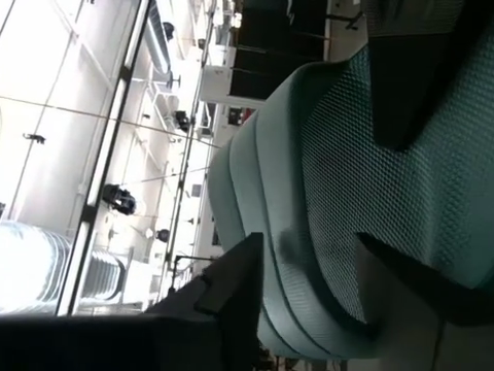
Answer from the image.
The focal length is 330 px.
Aligning with the strap at column 410, row 91. Lateral correction? Vertical correction in cm?
=> right by 2.6 cm, then up by 4.9 cm
